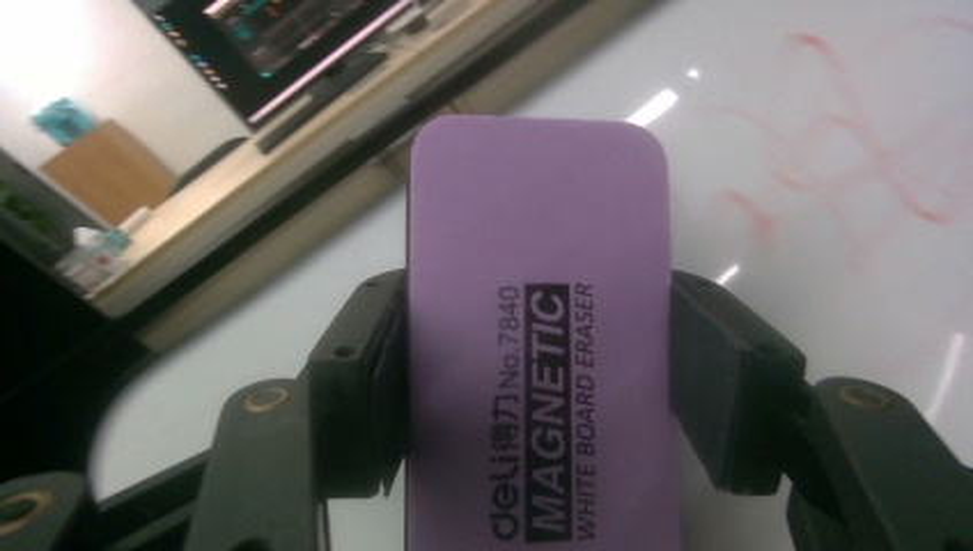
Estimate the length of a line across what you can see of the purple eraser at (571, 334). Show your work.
Actual span ≈ 4.7 cm
Endpoints: (411, 334), (666, 334)
Apparent span = 666 - 411 = 255 px
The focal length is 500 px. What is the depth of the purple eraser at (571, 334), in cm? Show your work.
Depth = focal length * actual span / apparent span = 500 * 4.7 / 255 = 9.2 cm
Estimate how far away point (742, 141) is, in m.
0.12
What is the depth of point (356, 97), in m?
1.26
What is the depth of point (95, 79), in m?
3.73
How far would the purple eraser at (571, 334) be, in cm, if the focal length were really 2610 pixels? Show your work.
Depth = focal length * actual span / apparent span = 2610 * 4.7 / 255 = 48.1 cm
